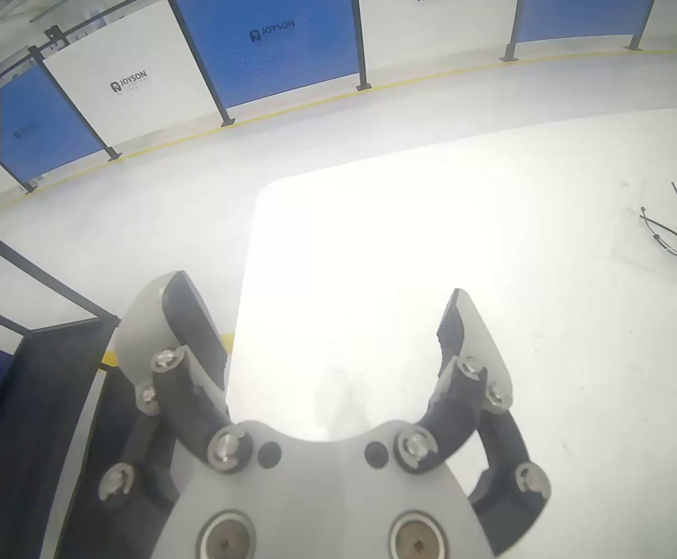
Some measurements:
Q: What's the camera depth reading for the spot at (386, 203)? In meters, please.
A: 0.37 m
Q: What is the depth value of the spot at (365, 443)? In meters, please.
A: 0.06 m
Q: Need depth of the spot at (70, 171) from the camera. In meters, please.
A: 2.85 m
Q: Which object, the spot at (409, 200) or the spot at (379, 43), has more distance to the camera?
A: the spot at (379, 43)
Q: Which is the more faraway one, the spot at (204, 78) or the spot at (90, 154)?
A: the spot at (90, 154)
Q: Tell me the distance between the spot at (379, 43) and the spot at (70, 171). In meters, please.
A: 3.77 m
